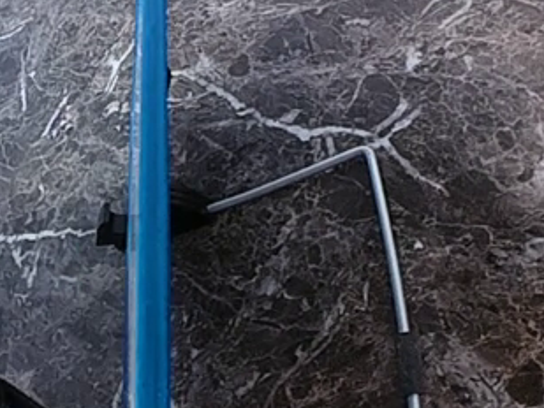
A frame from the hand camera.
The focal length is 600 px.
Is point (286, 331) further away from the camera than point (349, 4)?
no
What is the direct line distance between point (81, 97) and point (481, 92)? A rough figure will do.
approximately 31 cm
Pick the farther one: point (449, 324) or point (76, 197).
point (76, 197)
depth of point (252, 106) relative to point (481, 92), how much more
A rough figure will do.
approximately 7 cm
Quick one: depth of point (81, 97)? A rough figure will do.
approximately 46 cm
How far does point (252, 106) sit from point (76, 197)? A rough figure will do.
approximately 15 cm
